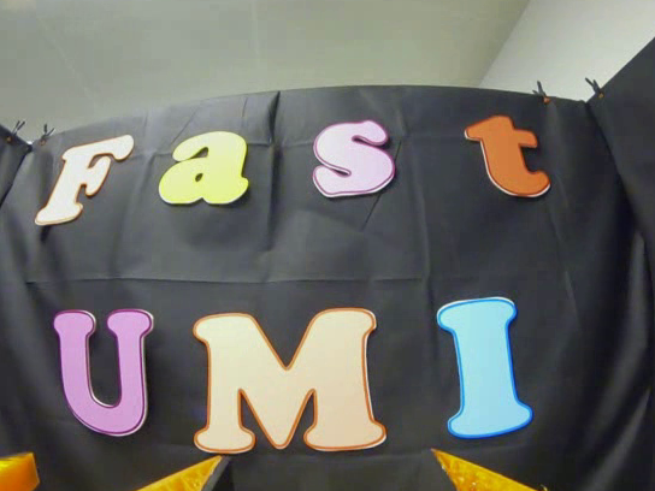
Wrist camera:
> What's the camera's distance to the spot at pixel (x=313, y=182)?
Somewhere near 887 mm.
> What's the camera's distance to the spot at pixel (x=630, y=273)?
Somewhere near 724 mm.
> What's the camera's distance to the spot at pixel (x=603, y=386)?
Somewhere near 626 mm.
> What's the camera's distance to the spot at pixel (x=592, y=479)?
Somewhere near 553 mm.
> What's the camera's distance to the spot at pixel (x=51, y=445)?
Somewhere near 592 mm.
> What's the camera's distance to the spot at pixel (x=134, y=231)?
Somewhere near 837 mm.
